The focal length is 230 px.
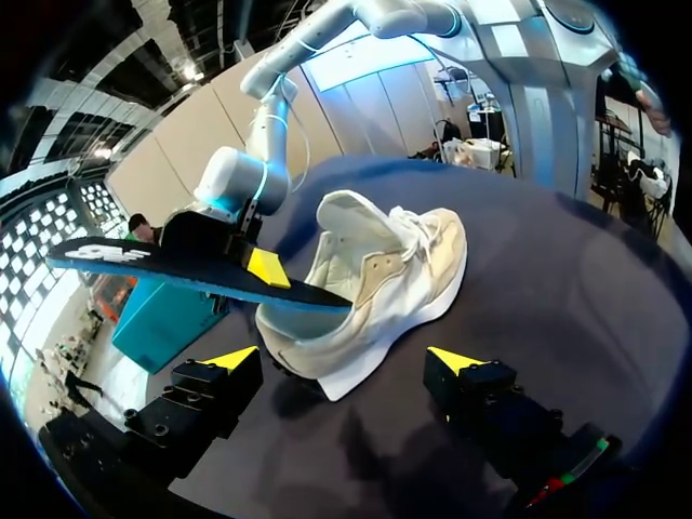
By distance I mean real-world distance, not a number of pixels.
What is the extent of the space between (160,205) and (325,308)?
2616mm

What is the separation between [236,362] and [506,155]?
2.78 m

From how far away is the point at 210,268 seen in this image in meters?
0.14

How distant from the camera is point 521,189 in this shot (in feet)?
1.10

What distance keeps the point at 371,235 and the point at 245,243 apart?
0.394 ft

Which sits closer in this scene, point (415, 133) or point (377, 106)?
point (377, 106)

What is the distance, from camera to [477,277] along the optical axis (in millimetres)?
258

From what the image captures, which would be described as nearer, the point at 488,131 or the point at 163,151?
the point at 163,151

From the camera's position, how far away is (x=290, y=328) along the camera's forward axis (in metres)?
0.18

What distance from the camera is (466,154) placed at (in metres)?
1.82

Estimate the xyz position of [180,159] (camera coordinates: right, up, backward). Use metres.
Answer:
(-1.637, 1.053, -1.665)

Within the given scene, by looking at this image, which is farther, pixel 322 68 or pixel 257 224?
pixel 322 68

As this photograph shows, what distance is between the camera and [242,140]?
5.927ft

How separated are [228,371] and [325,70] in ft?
7.08

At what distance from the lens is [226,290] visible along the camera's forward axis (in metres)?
0.12

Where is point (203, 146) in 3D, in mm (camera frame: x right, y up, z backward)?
(-1366, 1154, -1699)

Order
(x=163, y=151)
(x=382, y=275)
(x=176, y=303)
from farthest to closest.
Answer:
(x=163, y=151)
(x=176, y=303)
(x=382, y=275)

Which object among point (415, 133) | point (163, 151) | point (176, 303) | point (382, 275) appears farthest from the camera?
point (415, 133)

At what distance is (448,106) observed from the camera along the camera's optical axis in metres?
2.17

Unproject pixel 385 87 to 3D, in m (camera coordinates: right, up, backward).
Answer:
(0.456, 1.962, -1.930)

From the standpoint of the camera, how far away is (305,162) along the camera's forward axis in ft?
6.75

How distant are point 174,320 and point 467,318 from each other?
1.658ft

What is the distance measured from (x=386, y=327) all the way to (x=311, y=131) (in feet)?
7.22
